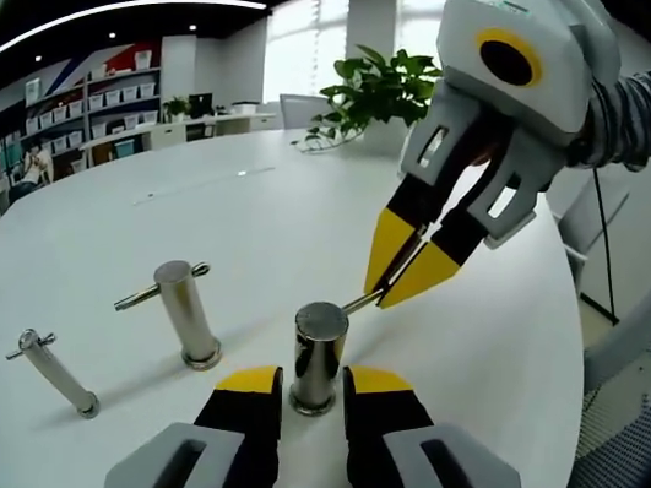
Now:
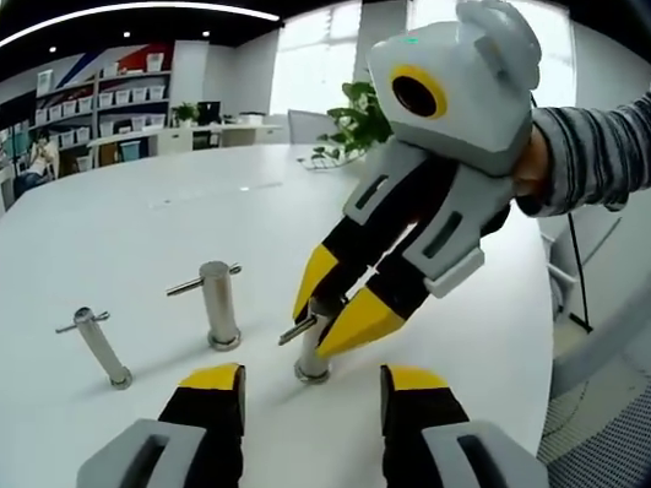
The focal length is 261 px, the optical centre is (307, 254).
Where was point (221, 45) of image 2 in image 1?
[208, 38]
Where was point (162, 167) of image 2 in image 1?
[150, 161]
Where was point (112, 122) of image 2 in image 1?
[104, 123]
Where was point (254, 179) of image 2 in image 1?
[248, 165]
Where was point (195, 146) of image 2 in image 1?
[189, 139]
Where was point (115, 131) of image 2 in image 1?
[108, 132]
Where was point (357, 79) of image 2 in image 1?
[349, 57]
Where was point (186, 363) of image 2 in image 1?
[162, 385]
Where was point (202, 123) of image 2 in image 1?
[195, 116]
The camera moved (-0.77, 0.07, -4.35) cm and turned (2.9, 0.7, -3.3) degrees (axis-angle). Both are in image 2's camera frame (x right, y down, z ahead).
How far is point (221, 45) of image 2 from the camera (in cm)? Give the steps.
In image 1: (208, 38)
Lens distortion: too large to triangulate
Estimated depth ≈ 386.7 cm
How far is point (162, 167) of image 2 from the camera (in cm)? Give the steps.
In image 1: (150, 161)
Lens distortion: too large to triangulate
Estimated depth ≈ 67.1 cm
